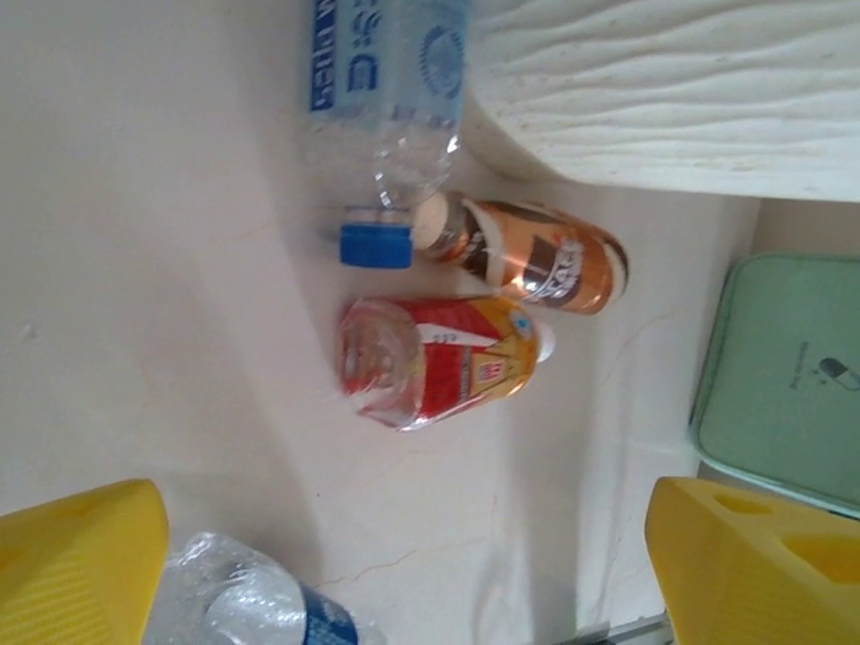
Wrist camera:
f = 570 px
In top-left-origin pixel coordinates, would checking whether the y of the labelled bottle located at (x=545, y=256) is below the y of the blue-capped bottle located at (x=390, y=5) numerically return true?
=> No.
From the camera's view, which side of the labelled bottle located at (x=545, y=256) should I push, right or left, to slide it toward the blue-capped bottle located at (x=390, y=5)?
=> Right.
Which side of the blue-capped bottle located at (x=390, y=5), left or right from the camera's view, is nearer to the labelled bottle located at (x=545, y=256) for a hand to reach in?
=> Right.
